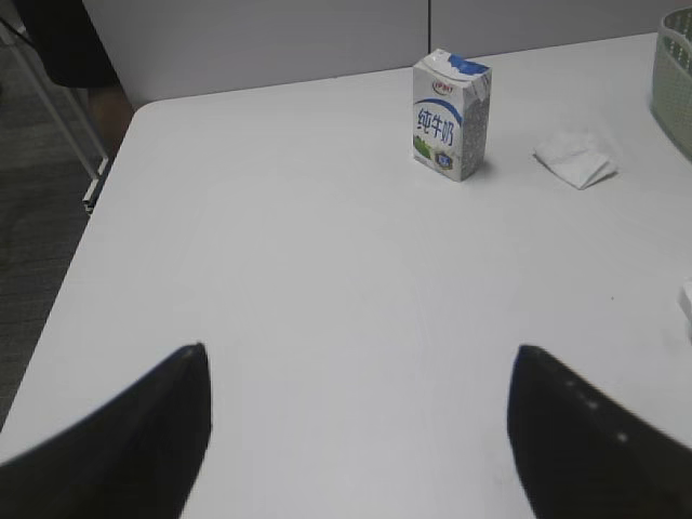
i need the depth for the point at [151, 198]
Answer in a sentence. Relative to the camera, the point at [151, 198] sits at a depth of 54.2 cm.
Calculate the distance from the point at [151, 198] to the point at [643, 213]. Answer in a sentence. The 3D distance between the point at [151, 198] and the point at [643, 213] comes to 46.0 cm.
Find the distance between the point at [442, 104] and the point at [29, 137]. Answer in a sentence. In the real scene, the point at [442, 104] and the point at [29, 137] are separated by 188.1 cm, point to point.
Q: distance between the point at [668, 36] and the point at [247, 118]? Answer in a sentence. The vector from the point at [668, 36] to the point at [247, 118] has a length of 43.5 cm.
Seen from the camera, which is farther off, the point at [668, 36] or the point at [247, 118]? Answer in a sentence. Seen from the camera, of the point at [668, 36] and the point at [247, 118] the further one is the point at [247, 118].
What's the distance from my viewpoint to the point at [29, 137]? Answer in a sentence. The image puts the point at [29, 137] at a depth of 189.7 cm.
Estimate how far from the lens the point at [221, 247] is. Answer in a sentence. The point at [221, 247] has a depth from the camera of 48.3 cm.
